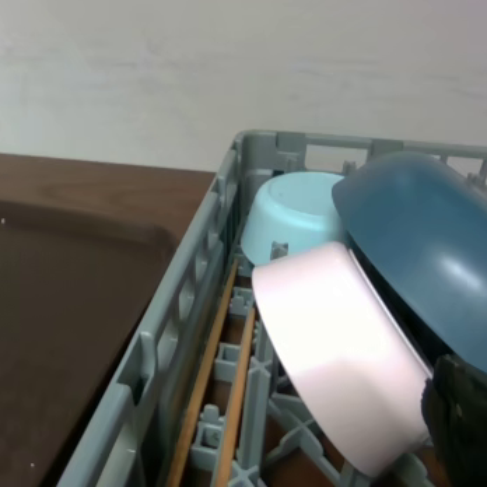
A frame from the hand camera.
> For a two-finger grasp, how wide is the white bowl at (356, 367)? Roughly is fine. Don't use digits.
five centimetres
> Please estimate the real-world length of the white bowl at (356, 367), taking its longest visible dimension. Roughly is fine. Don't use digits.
ten centimetres
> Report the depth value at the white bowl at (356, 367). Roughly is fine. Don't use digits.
nineteen centimetres
